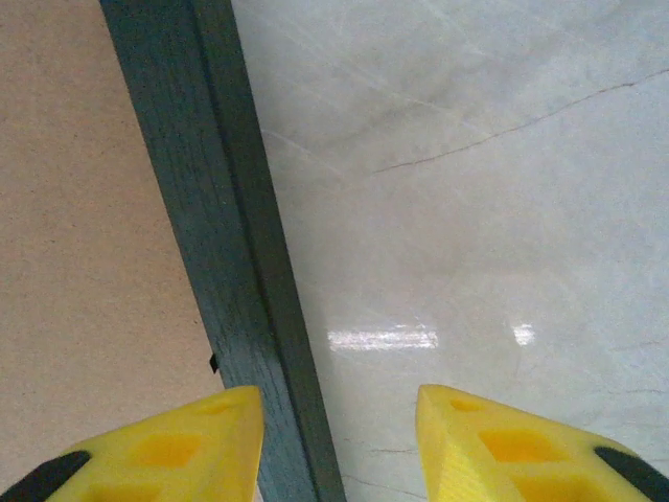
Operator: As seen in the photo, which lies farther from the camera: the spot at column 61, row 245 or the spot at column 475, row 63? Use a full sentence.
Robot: Out of the spot at column 61, row 245 and the spot at column 475, row 63, the one further from the camera is the spot at column 61, row 245.
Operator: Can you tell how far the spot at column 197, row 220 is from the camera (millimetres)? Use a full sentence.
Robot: The spot at column 197, row 220 lies at roughly 93mm from the camera.
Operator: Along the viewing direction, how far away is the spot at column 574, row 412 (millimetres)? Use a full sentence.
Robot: The camera is separated from the spot at column 574, row 412 by 127mm.
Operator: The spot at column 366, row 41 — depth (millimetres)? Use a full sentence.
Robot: From the lens, the spot at column 366, row 41 is about 98mm away.
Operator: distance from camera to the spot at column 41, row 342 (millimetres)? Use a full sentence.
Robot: The distance between the lens and the spot at column 41, row 342 is 146mm.
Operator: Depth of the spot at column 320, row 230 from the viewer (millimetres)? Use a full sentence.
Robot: The camera sees the spot at column 320, row 230 at a depth of 117mm.
